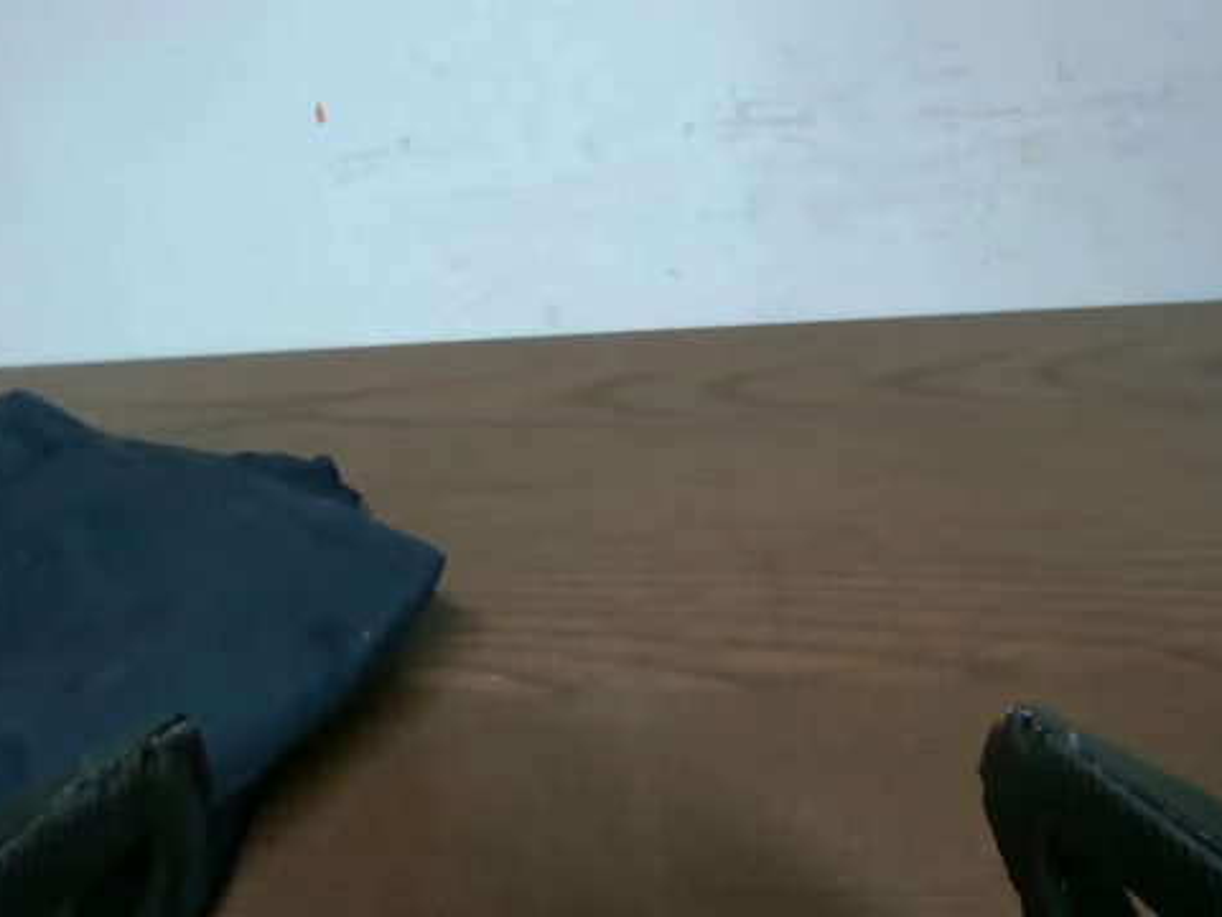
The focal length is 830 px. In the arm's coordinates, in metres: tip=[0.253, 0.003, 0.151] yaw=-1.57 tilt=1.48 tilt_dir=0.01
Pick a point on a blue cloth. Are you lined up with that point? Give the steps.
Blue cloth: pixel (98, 584)
Going straight down, the gripper lands: below the picture
Gap right in the picture ≈ -0.186 m
Gap up in the picture ≈ 0.164 m
Picture right, in the arm's axes = (cos(yaw), sin(yaw)) = (cos(-1.57), sin(-1.57)) = (0.001, -1.000)
Picture up, in the arm's axes = (-sin(yaw), cos(yaw)) = (1.000, 0.001)
Move = gap right * picture right + gap up * picture up = -0.186 * (0.001, -1.000) + 0.164 * (1.000, 0.001) = (0.164, 0.186) m
Target = tip + move = (0.253, 0.003) + (0.164, 0.186) = (0.417, 0.189) m
Length of the move = sqrt(0.164^2 + 0.186^2) = 0.248 m
Lined up (within 0.02 m)? 0.248 >= 0.02, so no
